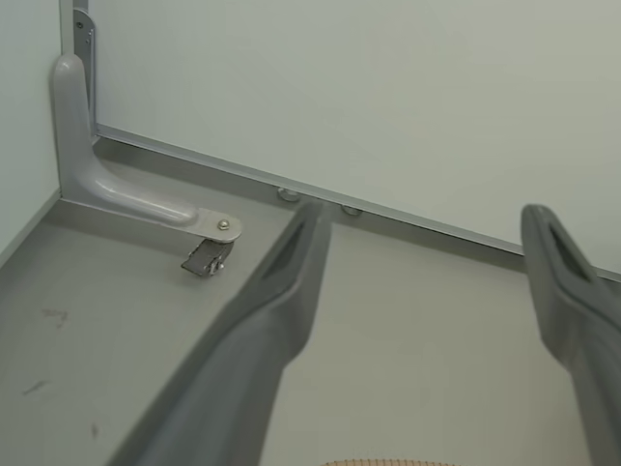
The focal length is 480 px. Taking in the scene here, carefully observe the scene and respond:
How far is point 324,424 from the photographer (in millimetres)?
571

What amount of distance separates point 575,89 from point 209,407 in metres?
0.643

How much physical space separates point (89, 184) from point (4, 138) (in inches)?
5.35

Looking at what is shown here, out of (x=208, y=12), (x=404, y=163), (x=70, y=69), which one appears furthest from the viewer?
(x=404, y=163)

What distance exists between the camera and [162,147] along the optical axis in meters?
0.718

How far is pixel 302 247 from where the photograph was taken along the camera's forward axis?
92 millimetres

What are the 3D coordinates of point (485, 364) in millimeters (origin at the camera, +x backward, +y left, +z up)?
(-674, -257, -196)

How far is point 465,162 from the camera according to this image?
66.1 centimetres

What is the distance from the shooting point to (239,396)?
7.3 centimetres

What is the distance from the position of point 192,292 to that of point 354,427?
26.7 centimetres

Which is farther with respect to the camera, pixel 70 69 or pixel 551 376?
pixel 551 376

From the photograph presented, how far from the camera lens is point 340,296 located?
70.4cm

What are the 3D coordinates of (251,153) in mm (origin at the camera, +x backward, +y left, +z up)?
(-702, 82, 116)

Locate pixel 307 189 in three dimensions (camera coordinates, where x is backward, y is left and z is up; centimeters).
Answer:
(-73.8, 0.2, 6.7)

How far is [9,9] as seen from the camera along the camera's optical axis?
40.3 cm

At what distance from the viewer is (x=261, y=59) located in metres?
0.598

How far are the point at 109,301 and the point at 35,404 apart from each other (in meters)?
0.133

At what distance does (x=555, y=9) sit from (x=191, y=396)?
0.595 metres

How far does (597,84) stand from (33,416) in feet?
2.434

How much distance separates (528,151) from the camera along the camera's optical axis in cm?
63.1

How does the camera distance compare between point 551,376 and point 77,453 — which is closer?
point 77,453

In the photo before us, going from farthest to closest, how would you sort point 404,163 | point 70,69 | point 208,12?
point 404,163 → point 208,12 → point 70,69

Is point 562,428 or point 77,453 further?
point 562,428
